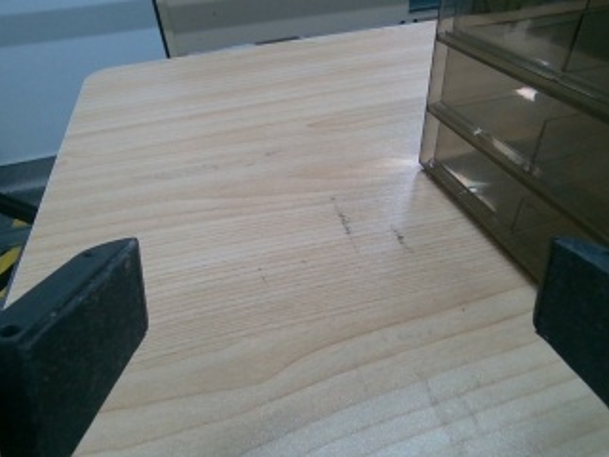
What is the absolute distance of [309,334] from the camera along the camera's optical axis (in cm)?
14.9

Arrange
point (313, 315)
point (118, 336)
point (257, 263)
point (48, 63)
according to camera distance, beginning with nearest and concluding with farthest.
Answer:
point (118, 336) < point (313, 315) < point (257, 263) < point (48, 63)

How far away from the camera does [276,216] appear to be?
7.89 inches

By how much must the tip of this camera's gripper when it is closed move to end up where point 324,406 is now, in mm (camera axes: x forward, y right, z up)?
(14, -1, -48)

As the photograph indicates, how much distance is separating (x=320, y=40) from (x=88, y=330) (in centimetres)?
39.7

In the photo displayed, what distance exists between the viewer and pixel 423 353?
14.1cm

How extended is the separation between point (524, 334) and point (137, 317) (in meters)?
0.13

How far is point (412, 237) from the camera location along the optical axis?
7.29 inches

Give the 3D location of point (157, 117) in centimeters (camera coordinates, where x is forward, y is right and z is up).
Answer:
(29.3, -10.6, 8.0)

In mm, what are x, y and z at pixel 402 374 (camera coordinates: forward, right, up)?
(135, 32, -48)

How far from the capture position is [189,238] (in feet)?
0.62

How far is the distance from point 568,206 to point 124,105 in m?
0.30

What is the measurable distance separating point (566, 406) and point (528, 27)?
0.12 meters

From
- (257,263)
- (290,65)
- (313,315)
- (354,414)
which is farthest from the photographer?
(290,65)

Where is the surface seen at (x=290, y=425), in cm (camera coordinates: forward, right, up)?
(12.4, -0.4, -6.0)

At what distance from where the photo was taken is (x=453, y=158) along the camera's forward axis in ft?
0.64

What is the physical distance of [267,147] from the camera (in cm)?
25.1

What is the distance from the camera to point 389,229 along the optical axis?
0.19 metres

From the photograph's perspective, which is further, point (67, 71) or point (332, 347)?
point (67, 71)

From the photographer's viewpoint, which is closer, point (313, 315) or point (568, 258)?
point (568, 258)

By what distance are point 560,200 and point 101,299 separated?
142mm

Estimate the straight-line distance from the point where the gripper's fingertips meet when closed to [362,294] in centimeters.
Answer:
5.3

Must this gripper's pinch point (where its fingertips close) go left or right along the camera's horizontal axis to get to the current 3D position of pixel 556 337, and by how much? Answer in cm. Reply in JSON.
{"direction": "right", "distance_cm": 4.7}

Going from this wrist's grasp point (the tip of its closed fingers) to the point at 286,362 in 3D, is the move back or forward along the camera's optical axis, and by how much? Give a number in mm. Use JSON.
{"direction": "forward", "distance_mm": 27}

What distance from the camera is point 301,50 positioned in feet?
1.27

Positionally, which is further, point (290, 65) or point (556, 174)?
point (290, 65)

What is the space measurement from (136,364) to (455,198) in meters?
0.16
